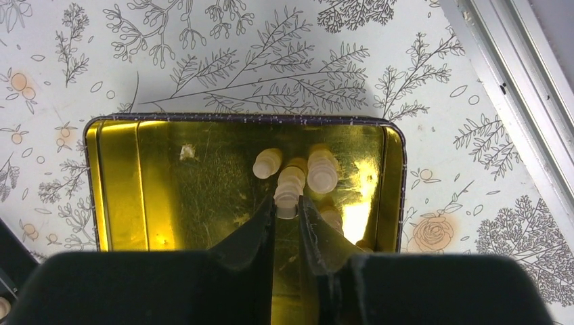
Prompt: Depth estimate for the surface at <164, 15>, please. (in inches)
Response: 7.5 inches.

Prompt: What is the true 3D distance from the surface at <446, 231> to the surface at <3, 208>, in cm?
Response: 33.8 centimeters.

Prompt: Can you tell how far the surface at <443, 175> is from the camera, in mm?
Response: 195 millimeters.

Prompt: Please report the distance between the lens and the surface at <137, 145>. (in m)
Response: 0.178 meters.

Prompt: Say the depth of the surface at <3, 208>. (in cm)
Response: 23.1 centimeters.

